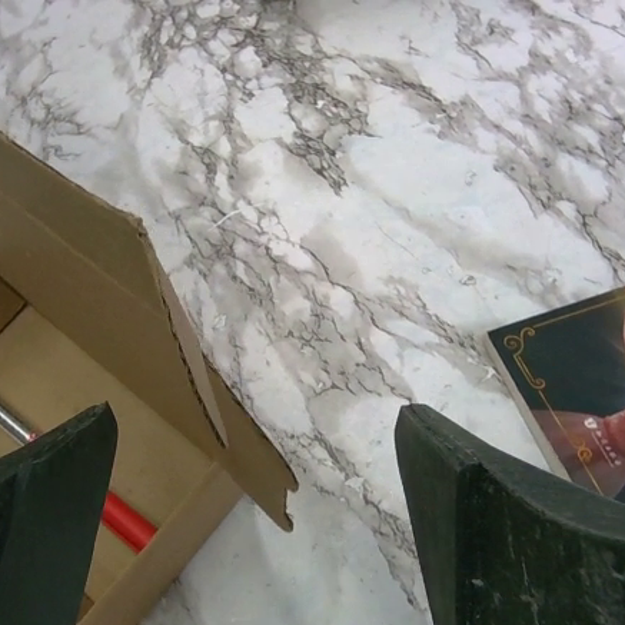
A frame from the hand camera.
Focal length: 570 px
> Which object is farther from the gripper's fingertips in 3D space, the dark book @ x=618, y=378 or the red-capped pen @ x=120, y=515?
the dark book
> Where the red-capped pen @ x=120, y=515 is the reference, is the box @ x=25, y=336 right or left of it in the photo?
left
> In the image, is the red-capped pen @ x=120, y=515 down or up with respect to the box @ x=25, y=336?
down
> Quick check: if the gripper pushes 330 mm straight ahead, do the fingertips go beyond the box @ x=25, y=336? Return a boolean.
true
